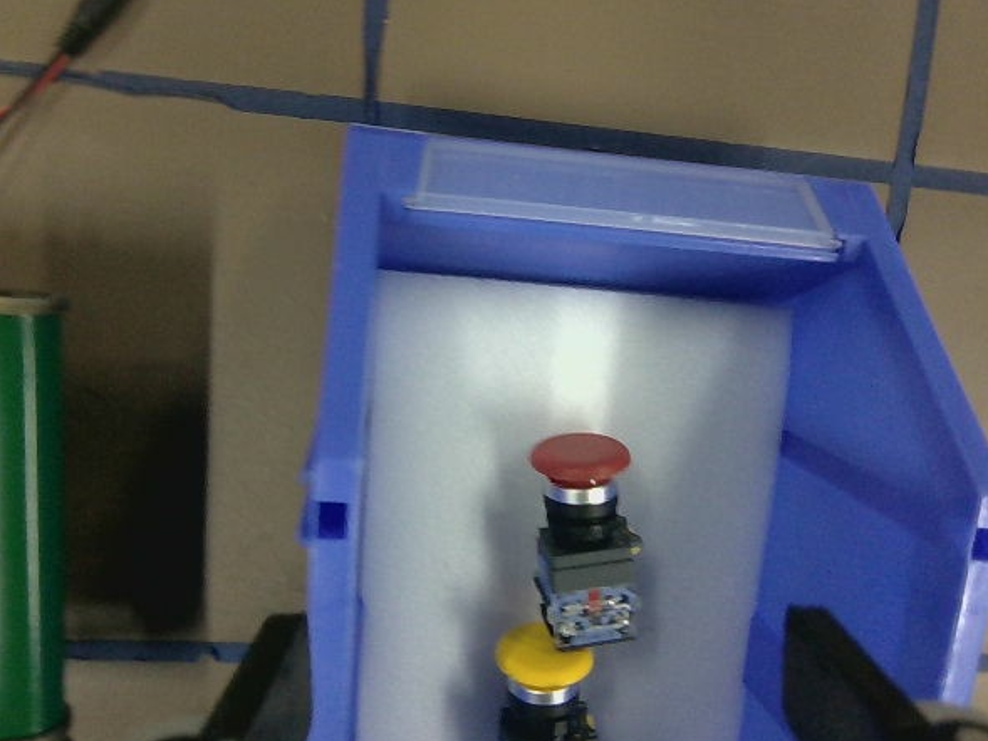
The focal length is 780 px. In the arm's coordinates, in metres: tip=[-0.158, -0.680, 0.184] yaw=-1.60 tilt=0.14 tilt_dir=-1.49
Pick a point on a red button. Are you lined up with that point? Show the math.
Red button: pixel (576, 460)
Where the gripper would land: (463, 454)
Gap right in the image ≈ 0.038 m
Gap up in the image ≈ 0.004 m
Image right, in the arm's axes = (cos(yaw), sin(yaw)) = (cos(-1.60), sin(-1.60)) = (-0.029, -1.000)
Image up, in the arm's axes = (-sin(yaw), cos(yaw)) = (1.000, -0.029)
Move = gap right × image right + gap up × image up = 0.038 × (-0.029, -1.000) + 0.004 × (1.000, -0.029) = (0.003, -0.038) m
Target = tip + move = (-0.158, -0.680) + (0.003, -0.038) = (-0.155, -0.718) m
Distance to move = √(0.003² + (-0.038)²) = 0.038 m
Lined up (within 0.02 m)? 0.038 ≥ 0.02, so no
